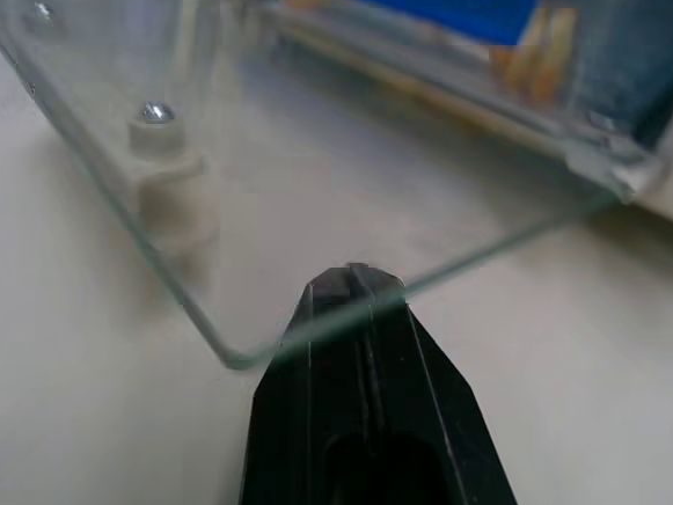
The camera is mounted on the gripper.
### what depth is the spot at pixel [290, 27] at
Measure in mm.
230 mm

### what depth is the spot at pixel [407, 343] at
Measure in mm.
69 mm

### what depth is the spot at pixel [358, 329] at
Measure in mm.
71 mm

### what depth is the spot at pixel [507, 112] at
Measure in mm.
152 mm

### what depth is the spot at pixel [295, 349] at
Measure in mm.
68 mm

### what depth is the spot at pixel [294, 368] at
Measure in mm.
65 mm

### How far is the spot at pixel [466, 112] from me, looking through this camera (mm)?
163 mm

